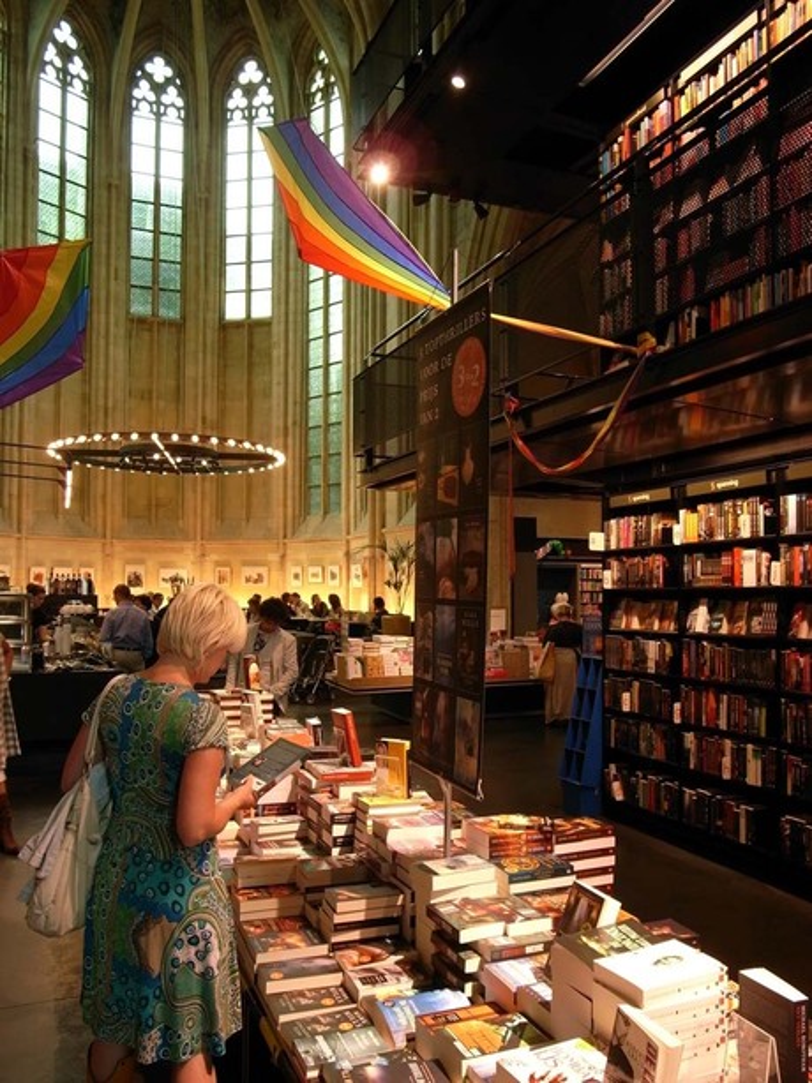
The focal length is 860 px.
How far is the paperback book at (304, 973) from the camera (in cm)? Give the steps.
Opposite edges: (255, 981), (342, 969)
Actual span ≈ 24.5 cm
Apparent span = sqrt((342 - 255)^2 + (981 - 969)^2) = 88 px
Depth = focal length * actual span / apparent span = 860 * 24.5 / 88 = 239.4 cm
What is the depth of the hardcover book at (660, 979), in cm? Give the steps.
Opposite edges: (605, 987), (714, 958)
Actual span ≈ 21.4 cm
Apparent span = sqrt((714 - 605)^2 + (987 - 958)^2) = 113 px
Depth = focal length * actual span / apparent span = 860 * 21.4 / 113 = 162.9 cm
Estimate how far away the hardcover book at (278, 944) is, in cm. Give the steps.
Opposite edges: (240, 945), (317, 934)
Actual span ≈ 23.9 cm
Apparent span = sqrt((317 - 240)^2 + (945 - 934)^2) = 78 px
Depth = focal length * actual span / apparent span = 860 * 23.9 / 78 = 263.5 cm
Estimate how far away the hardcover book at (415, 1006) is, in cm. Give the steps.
Opposite edges: (386, 1042), (463, 994)
Actual span ≈ 22.7 cm
Apparent span = sqrt((463 - 386)^2 + (1042 - 994)^2) = 91 px
Depth = focal length * actual span / apparent span = 860 * 22.7 / 91 = 214.5 cm
